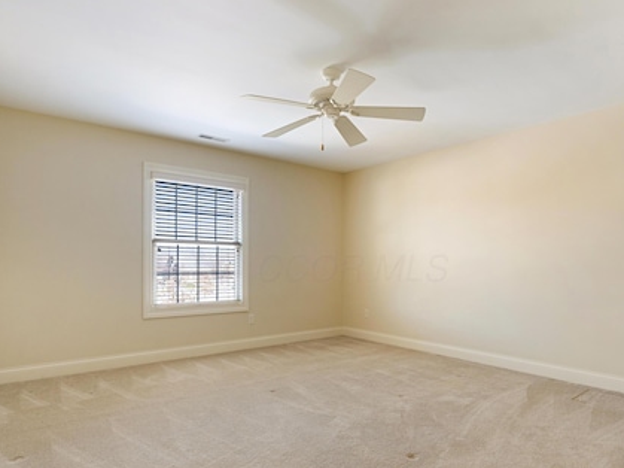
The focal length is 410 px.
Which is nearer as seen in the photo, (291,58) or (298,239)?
(291,58)

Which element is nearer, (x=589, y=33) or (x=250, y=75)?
(x=589, y=33)

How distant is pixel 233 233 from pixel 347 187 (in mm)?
2031

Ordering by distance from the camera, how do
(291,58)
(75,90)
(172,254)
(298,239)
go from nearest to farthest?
1. (291,58)
2. (75,90)
3. (172,254)
4. (298,239)

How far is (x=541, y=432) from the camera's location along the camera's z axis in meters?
2.59

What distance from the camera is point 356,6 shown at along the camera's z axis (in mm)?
2425

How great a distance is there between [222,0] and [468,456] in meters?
2.95

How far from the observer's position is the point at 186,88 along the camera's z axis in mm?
3646

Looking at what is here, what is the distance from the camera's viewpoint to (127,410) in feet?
10.7

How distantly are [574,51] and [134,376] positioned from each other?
183 inches

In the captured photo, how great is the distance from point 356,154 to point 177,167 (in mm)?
2202

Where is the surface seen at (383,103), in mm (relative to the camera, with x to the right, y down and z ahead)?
(658, -1152, 3772)

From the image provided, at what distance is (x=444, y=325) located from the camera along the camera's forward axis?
16.3ft

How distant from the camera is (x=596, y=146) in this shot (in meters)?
3.72

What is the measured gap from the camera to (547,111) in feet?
12.5

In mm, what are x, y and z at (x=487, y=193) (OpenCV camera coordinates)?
(2023, -461, 4618)

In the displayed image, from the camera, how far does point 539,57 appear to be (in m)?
2.84

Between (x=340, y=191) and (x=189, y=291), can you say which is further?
(x=340, y=191)

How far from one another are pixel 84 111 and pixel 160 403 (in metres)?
2.82

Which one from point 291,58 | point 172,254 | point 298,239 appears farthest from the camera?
point 298,239

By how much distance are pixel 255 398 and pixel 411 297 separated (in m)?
2.73

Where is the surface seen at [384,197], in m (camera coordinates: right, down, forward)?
(1.07, -0.51, 5.94)

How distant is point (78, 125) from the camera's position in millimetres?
4592
